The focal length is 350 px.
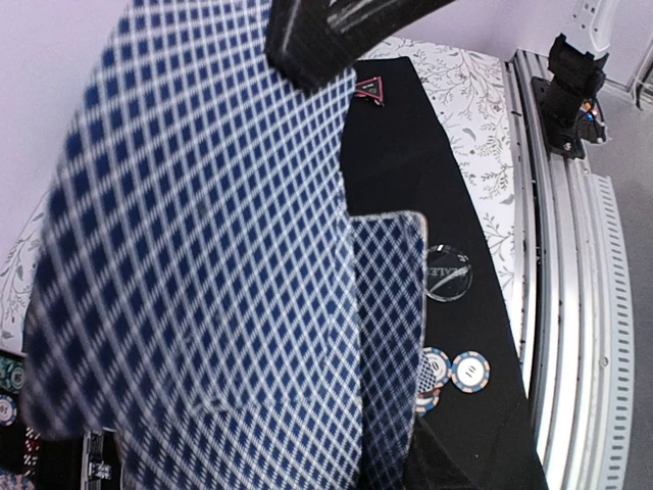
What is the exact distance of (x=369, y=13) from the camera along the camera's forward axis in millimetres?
71

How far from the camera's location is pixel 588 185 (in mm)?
394

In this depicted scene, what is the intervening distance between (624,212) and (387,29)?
50.7 cm

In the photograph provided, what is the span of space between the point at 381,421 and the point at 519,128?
0.523 meters

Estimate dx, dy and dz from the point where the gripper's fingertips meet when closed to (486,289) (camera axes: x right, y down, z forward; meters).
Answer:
(0.169, -0.001, 0.240)

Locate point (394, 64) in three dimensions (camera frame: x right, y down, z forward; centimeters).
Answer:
(12.1, -30.2, 53.9)

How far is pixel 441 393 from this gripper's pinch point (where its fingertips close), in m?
0.237

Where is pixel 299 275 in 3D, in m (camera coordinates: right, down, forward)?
(-0.005, 0.006, 0.063)

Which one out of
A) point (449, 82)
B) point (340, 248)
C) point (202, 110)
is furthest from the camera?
point (449, 82)

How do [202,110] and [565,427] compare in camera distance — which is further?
[565,427]

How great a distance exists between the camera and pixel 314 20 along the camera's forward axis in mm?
64

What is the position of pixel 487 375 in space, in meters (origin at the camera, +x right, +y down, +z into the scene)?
(0.155, 0.128, 0.289)

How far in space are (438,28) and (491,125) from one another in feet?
0.906

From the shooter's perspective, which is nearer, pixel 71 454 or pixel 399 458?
pixel 399 458

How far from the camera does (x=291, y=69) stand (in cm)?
6.5

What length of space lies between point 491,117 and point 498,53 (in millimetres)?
271

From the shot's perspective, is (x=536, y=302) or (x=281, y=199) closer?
(x=281, y=199)

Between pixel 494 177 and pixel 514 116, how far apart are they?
0.150 meters

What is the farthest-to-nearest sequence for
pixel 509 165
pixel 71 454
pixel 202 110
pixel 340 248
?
pixel 509 165, pixel 71 454, pixel 340 248, pixel 202 110

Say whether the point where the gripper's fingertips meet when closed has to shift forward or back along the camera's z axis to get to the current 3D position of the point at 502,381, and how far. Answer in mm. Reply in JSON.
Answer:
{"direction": "forward", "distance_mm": 192}

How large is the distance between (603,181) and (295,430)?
553 millimetres

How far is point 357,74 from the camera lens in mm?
528

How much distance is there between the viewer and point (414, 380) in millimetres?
70

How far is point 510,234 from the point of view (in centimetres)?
36.6

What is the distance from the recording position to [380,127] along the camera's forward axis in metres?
0.461

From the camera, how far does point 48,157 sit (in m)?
0.449

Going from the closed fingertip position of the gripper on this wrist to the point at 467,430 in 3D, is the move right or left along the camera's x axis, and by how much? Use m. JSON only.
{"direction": "right", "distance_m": 0.130}
